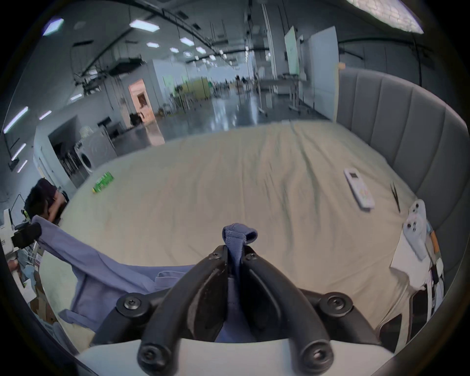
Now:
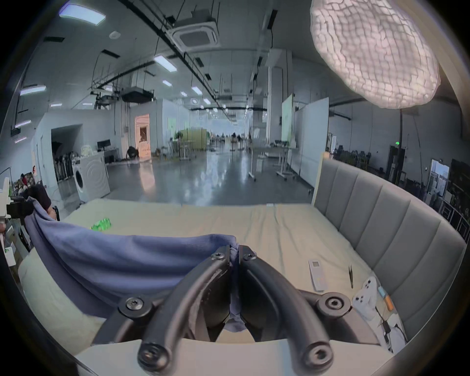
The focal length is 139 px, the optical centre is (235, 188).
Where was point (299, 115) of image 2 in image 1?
[306, 48]
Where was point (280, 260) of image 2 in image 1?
[309, 169]
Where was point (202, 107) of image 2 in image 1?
[197, 58]
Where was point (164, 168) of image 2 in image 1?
[170, 123]
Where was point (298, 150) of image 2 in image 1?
[309, 82]
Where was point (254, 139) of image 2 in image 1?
[260, 79]
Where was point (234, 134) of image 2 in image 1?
[238, 77]
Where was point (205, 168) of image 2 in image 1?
[213, 114]
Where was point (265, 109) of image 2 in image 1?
[267, 48]
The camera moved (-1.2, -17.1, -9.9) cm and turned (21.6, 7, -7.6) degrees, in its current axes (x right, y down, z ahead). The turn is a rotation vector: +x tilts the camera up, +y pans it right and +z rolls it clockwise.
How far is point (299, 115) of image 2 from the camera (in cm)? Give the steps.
Same point in image 1: (306, 48)
Lens distortion: too large to triangulate
Estimated depth ≈ 309.8 cm
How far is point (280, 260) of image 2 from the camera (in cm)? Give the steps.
Same point in image 1: (309, 169)
Lens distortion: too large to triangulate
Estimated depth ≈ 49.4 cm
